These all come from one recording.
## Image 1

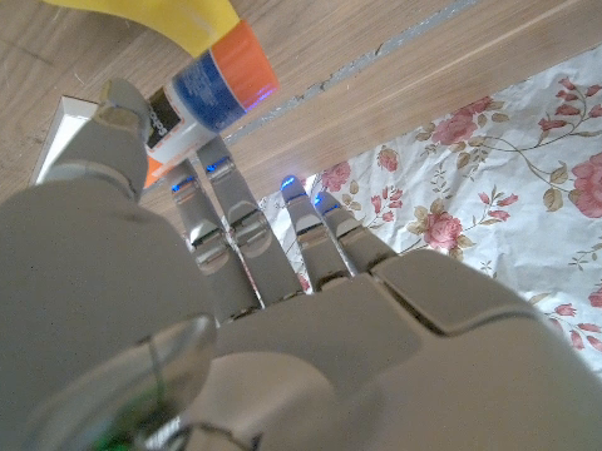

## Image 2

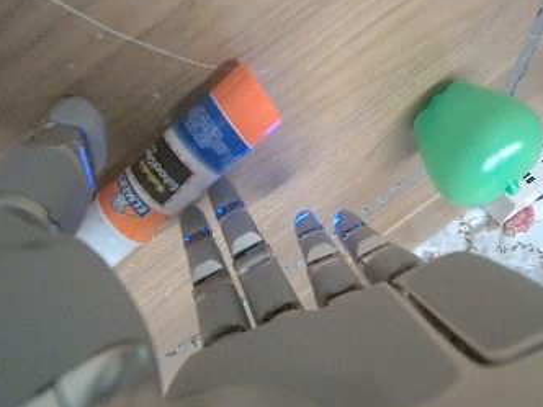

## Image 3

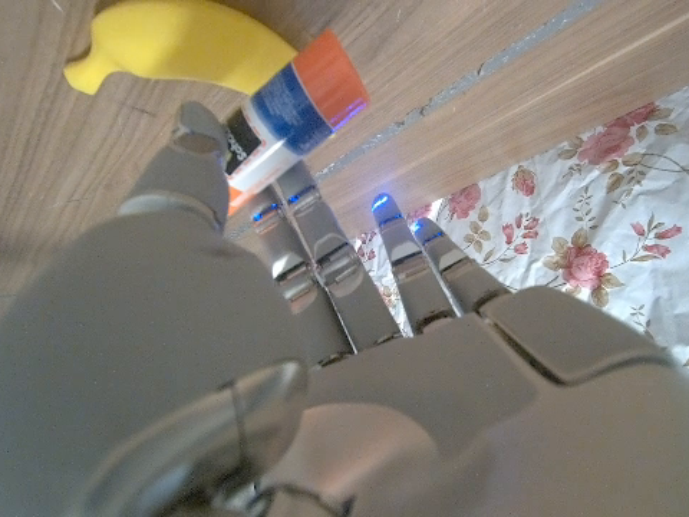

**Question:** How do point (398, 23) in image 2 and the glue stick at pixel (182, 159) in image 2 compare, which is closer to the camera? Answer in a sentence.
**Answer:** When point (398, 23) in image 2 and the glue stick at pixel (182, 159) in image 2 are compared by distance to the camera, the closer is the glue stick at pixel (182, 159) in image 2.

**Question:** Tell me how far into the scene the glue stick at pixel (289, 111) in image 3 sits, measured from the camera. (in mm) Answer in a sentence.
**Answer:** By my estimate, the glue stick at pixel (289, 111) in image 3 is 108 millimetres from the camera.

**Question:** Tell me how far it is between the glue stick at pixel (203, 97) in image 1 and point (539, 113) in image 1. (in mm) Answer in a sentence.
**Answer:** Measured in 3D, the distance from the glue stick at pixel (203, 97) in image 1 to point (539, 113) in image 1 is 517 millimetres.

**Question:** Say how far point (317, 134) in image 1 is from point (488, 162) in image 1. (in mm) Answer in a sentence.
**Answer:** A straight line from point (317, 134) in image 1 to point (488, 162) in image 1 would be 266 millimetres long.

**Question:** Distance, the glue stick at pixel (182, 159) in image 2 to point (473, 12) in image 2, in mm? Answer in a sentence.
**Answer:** Going straight from the glue stick at pixel (182, 159) in image 2 to point (473, 12) in image 2 covers 183 millimetres.

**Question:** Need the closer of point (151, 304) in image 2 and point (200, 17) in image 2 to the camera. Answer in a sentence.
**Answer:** Looking at point (151, 304) in image 2 and point (200, 17) in image 2, what sits nearer the lens is point (200, 17) in image 2.

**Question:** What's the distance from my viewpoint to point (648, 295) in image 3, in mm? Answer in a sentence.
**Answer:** Along the camera's viewing axis, point (648, 295) in image 3 is 357 millimetres out.

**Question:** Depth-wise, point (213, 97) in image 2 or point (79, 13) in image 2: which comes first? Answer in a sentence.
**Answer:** Measured from the camera, the closer of point (213, 97) in image 2 and point (79, 13) in image 2 is point (79, 13) in image 2.

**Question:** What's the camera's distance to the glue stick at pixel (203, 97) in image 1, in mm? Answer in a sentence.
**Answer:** By my estimate, the glue stick at pixel (203, 97) in image 1 is 110 millimetres from the camera.

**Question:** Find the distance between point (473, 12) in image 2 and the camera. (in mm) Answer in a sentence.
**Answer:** From where the picture was taken, point (473, 12) in image 2 is about 212 millimetres away.

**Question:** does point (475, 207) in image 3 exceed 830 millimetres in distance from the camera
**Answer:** no

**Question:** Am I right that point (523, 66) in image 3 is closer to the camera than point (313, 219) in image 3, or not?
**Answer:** no

